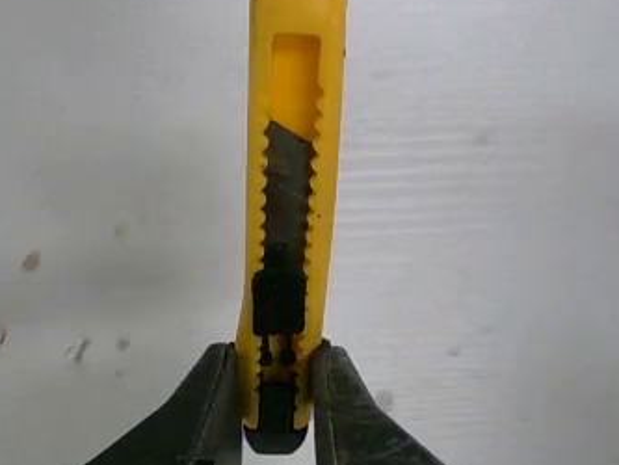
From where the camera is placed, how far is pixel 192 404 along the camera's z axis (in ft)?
0.35

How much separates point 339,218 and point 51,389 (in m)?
0.09

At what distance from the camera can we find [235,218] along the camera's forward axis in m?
0.19

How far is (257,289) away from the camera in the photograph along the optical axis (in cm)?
12.7

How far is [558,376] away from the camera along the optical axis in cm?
21.8

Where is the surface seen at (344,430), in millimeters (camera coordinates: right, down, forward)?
(5, 26, 95)

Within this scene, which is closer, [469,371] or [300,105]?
[300,105]

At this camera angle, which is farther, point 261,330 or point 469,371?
point 469,371

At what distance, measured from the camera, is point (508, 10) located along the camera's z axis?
19.5 centimetres

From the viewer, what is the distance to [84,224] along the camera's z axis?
0.616ft

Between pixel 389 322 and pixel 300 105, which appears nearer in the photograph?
pixel 300 105

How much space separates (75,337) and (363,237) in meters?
0.08

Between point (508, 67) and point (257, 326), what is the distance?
0.11m

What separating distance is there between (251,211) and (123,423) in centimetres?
10.5

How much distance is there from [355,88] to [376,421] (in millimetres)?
113

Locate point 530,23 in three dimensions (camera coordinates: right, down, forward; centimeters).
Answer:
(5.9, -5.5, 19.7)

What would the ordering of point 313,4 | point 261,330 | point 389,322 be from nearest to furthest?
point 313,4
point 261,330
point 389,322

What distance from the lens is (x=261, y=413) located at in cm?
13.4

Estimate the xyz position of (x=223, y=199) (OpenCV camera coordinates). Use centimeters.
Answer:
(-2.2, -0.8, 19.2)

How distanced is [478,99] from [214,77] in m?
0.07

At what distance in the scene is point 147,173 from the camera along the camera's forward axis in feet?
0.62

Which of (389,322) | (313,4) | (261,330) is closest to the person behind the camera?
(313,4)

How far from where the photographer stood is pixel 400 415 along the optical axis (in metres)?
0.21
